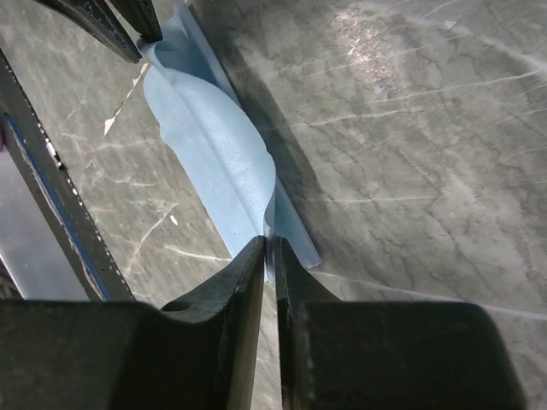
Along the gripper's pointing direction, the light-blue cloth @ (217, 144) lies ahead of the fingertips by 4.5 cm.
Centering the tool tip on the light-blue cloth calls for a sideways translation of 2.6 cm left.
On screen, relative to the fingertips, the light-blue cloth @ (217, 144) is higher.
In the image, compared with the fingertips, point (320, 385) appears lower.
